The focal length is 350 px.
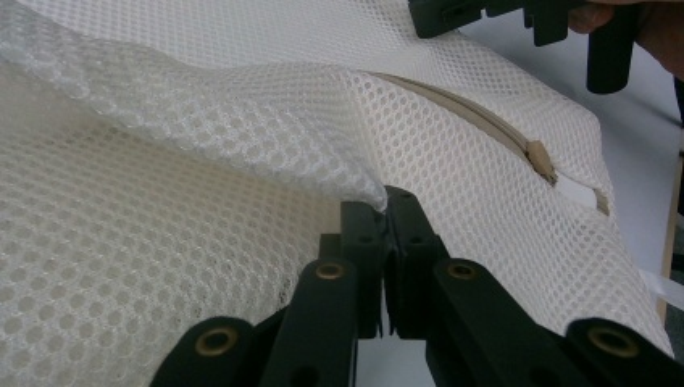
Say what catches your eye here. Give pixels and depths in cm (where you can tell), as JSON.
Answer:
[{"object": "zipper", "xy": [539, 160], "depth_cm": 18.7}, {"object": "cream mesh zippered bag", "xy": [200, 162]}]

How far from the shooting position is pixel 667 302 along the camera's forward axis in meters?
0.18

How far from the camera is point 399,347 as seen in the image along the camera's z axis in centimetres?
13.1

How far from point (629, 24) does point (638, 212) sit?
11.4 cm

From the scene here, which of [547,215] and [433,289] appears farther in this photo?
[547,215]

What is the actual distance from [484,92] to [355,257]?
16.9 centimetres

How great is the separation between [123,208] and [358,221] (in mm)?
71

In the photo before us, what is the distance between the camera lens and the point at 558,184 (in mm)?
187

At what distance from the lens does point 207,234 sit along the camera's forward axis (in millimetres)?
108

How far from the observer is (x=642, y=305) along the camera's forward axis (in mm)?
153

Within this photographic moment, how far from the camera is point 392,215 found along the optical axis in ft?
0.30

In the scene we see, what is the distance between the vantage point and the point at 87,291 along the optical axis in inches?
3.58

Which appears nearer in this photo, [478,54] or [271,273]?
[271,273]

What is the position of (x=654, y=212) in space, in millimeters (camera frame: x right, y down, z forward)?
(189, 11, 211)

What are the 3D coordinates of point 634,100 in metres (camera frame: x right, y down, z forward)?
(0.227, -0.072, 0.270)

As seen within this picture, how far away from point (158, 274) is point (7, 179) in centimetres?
5.0

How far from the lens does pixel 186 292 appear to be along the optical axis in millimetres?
97

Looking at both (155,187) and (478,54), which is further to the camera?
(478,54)
